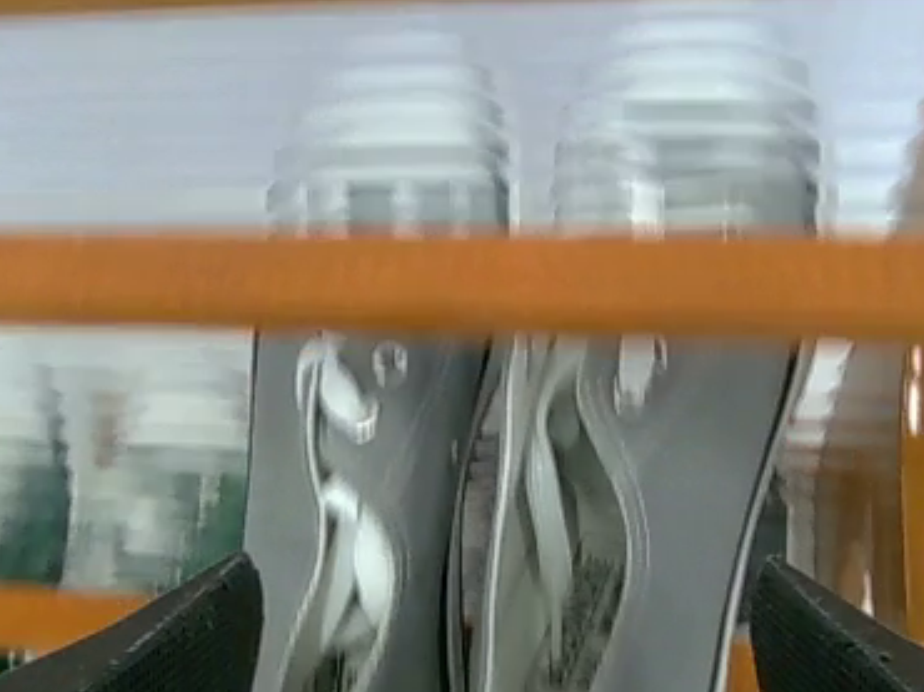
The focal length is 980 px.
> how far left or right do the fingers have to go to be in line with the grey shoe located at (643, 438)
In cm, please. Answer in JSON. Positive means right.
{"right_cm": 3.2}
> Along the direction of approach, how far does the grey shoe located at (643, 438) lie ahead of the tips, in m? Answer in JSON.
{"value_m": 0.076}
